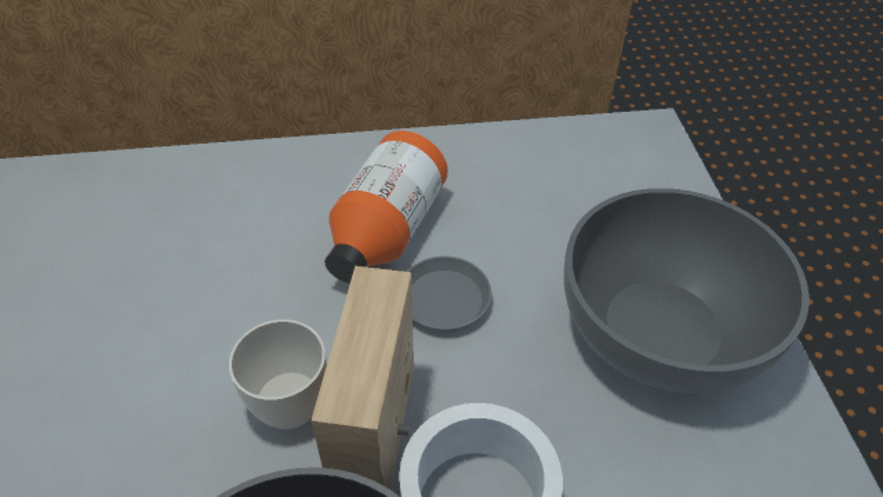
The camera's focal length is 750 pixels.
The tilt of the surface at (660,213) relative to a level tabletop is 80 degrees.
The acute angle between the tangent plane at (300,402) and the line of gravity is 2 degrees.
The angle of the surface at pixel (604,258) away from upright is 40 degrees.
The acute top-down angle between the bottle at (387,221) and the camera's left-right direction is 67 degrees.
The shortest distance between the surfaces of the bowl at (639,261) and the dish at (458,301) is 6.0 centimetres.
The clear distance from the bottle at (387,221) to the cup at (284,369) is 7.0 centimetres.
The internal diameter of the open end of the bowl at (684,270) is 15.8 centimetres.
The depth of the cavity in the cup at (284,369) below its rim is 5.2 centimetres.
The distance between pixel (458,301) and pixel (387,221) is 8.5 centimetres.
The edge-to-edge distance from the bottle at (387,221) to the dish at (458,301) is 1.2 centimetres.
